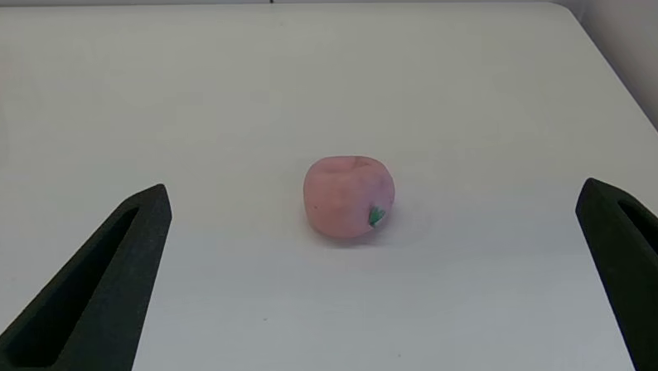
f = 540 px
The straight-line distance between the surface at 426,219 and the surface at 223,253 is 153mm.
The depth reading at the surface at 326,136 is 486mm.
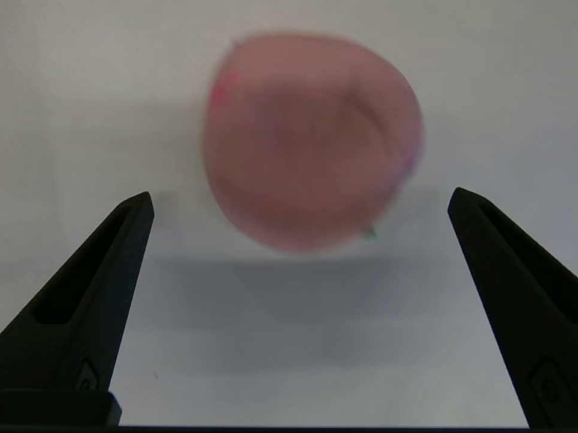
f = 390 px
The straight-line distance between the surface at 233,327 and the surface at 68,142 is 123mm.
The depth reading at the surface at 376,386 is 242mm.
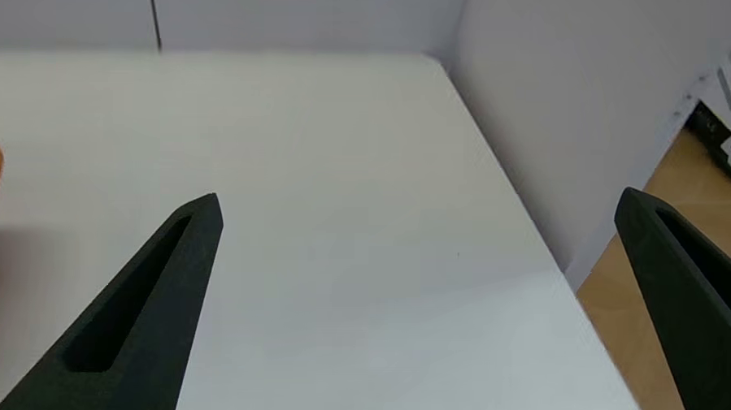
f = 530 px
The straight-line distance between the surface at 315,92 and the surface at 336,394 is 394mm.
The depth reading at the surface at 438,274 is 458mm.
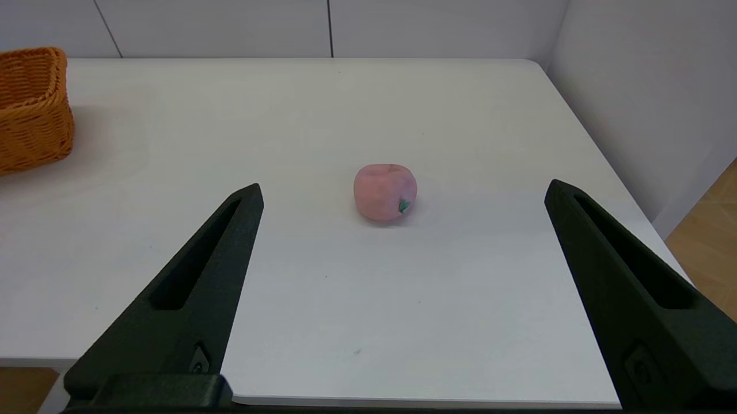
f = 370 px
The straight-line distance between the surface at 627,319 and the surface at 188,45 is 784mm.
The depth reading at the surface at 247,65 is 675mm.
